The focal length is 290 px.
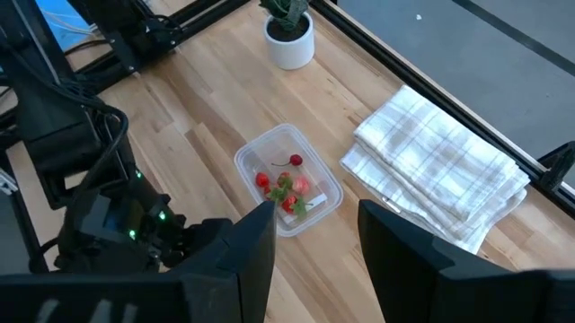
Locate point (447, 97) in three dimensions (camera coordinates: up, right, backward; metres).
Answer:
(0.121, 0.287, -0.535)

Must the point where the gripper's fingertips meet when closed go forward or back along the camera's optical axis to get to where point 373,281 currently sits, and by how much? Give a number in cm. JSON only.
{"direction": "back", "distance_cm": 1.8}

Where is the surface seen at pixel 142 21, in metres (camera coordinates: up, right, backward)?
(0.293, -0.310, -0.597)

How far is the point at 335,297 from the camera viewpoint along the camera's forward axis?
0.442 m

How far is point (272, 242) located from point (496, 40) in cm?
204.1

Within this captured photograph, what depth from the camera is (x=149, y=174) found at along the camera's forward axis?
1.822 ft

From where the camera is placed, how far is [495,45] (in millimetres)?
1607

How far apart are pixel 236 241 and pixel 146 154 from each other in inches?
22.53

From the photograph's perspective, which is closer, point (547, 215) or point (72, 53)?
point (547, 215)

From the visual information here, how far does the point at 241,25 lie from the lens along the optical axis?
68.8 centimetres

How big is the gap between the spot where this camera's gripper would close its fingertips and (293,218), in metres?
0.394

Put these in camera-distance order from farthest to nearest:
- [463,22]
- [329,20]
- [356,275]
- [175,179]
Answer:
1. [463,22]
2. [329,20]
3. [175,179]
4. [356,275]

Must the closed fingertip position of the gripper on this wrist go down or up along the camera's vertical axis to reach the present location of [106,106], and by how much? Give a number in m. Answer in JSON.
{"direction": "up", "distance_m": 0.076}

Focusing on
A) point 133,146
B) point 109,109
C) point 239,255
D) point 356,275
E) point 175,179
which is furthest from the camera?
point 133,146

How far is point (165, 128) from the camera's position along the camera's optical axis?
0.592m

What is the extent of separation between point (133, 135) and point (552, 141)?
1.730m

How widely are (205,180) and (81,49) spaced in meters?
0.500

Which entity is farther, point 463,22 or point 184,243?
point 463,22

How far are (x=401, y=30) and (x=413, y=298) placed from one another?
6.402 feet

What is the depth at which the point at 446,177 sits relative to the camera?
47.0cm

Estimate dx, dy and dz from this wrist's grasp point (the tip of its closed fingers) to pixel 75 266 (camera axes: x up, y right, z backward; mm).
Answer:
(-77, -209, -153)

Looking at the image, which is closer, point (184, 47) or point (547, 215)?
point (547, 215)

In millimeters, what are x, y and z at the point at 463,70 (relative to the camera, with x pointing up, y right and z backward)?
(500, 923, -1562)

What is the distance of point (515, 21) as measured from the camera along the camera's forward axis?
1.662 m

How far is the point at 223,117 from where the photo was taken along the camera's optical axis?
59.0 cm

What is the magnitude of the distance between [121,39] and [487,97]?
63.70 inches

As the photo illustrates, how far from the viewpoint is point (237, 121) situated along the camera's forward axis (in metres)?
0.582
